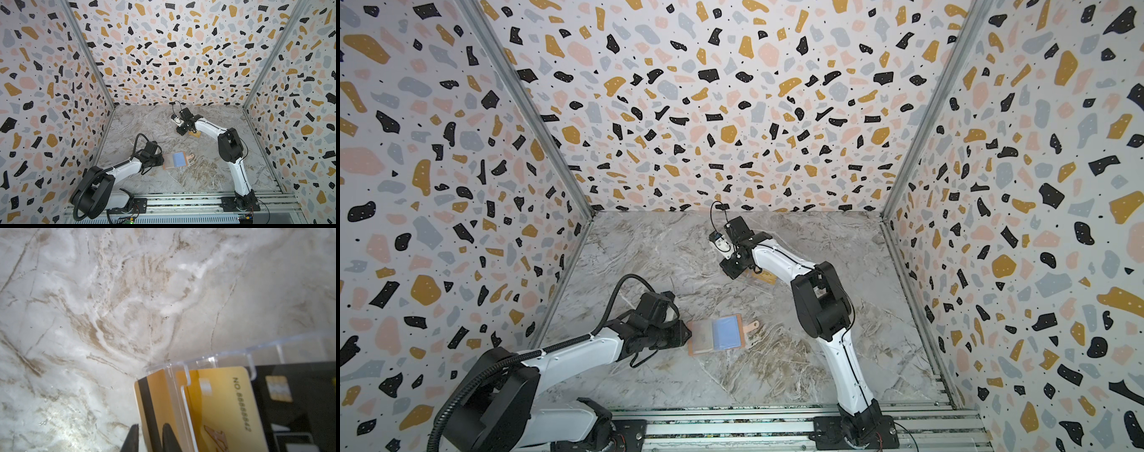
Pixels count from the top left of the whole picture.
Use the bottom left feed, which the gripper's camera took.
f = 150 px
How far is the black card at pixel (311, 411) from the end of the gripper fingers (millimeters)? 77
